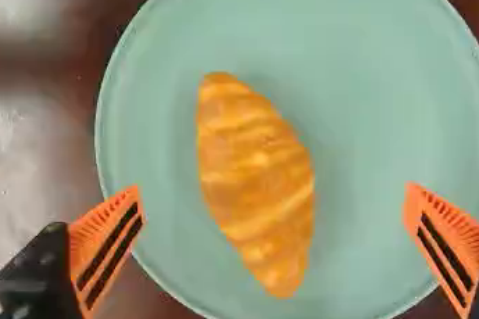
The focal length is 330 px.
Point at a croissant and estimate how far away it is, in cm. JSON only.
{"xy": [254, 165], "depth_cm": 17.9}
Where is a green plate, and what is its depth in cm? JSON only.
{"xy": [360, 52], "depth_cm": 21.1}
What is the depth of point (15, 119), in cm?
23.3
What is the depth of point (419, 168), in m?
0.208
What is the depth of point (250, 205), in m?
0.179
